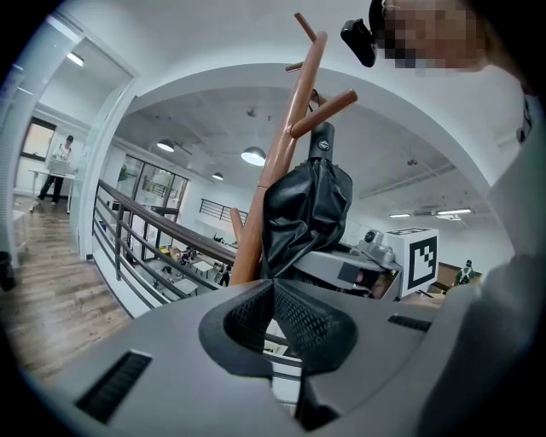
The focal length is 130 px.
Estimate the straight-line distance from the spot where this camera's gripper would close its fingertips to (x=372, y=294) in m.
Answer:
0.13

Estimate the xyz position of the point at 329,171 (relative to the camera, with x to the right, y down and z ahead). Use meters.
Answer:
(0.066, -0.052, 0.138)

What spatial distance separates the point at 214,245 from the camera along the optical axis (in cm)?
57.8

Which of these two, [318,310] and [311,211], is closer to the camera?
[318,310]

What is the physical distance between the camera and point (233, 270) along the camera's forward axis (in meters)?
0.16

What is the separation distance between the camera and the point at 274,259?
5.00 inches

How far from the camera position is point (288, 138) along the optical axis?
0.483 ft

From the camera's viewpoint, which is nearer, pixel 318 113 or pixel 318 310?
pixel 318 310

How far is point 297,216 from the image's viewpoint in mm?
132

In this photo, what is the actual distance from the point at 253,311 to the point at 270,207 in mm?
97

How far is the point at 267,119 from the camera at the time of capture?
7.905 ft

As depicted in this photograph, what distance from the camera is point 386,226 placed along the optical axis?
15.434 feet

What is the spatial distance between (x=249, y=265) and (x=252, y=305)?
7.4 cm

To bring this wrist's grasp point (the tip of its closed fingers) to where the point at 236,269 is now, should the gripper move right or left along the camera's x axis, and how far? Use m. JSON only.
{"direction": "left", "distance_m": 0.055}

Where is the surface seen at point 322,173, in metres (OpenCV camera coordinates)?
(0.055, -0.048, 0.134)

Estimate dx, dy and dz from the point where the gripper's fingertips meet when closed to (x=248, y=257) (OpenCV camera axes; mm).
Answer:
(-38, -4, 43)

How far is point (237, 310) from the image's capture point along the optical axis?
6.8 cm

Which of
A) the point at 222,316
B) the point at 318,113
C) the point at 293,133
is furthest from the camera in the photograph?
the point at 293,133

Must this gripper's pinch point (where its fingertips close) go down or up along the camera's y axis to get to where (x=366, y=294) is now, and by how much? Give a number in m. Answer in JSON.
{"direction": "down", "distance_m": 0.044}

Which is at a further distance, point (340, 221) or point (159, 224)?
point (159, 224)

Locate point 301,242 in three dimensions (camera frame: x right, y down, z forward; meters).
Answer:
(0.029, 0.026, 0.126)

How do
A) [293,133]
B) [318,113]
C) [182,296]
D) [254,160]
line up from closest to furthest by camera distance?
[318,113], [293,133], [182,296], [254,160]

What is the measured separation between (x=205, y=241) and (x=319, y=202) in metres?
0.61

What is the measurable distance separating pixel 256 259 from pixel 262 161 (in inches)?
102.92

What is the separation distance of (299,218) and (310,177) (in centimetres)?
4.6

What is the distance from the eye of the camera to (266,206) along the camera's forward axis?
13.8 centimetres

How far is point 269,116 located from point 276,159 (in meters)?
3.02
